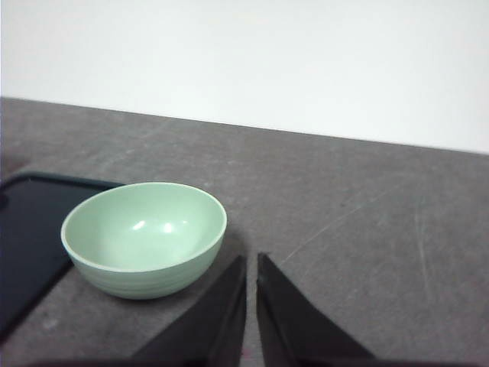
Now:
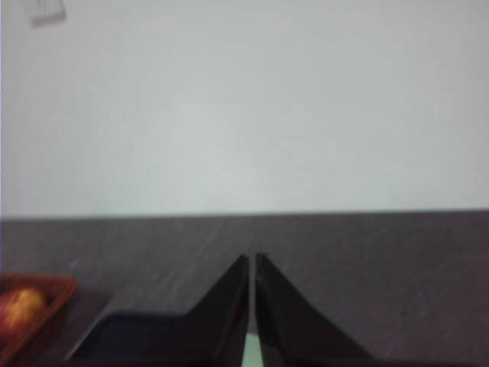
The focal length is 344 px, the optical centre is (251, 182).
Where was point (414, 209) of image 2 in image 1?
[363, 137]
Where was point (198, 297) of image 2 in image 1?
[131, 172]
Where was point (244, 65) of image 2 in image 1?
out of view
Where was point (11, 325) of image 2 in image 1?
out of view
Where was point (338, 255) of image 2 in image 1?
[285, 160]
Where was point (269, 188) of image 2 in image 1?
[224, 94]
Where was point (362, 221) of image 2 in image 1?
[312, 139]
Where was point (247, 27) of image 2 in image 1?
out of view
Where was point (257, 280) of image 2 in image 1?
on the gripper
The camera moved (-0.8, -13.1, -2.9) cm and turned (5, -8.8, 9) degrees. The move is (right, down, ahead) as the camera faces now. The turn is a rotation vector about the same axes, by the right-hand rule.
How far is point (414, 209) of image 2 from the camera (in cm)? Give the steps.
In image 1: (363, 137)
Lens distortion: small
Without the rotation = (363, 137) rotated by (-5, 8.8, -9) degrees = (417, 143)
Parallax in y = 143 - 209 = -66 px
Pixels from centre = 143 - 182 = -39 px
Depth = (focal length * move down - pixels from centre * move ahead) / parallax = (344 * (-13.1) - (-39) * (-2.9)) / (-66) = (-4506.4 - 113.1) / (-66) = -4619.5 / (-66) = 70.0 cm
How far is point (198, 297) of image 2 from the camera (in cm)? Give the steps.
In image 1: (131, 172)
Lens distortion: small
Without the rotation = (131, 172) rotated by (-5, 8.8, -9) degrees = (189, 216)
Parallax in y = 216 - 297 = -81 px
Pixels from centre = 216 - 182 = 34 px
Depth = (focal length * move down - pixels from centre * move ahead) / parallax = (344 * (-13.1) - 34 * (-2.9)) / (-81) = (-4506.4 - (-98.6)) / (-81) = -4407.8 / (-81) = 54.4 cm
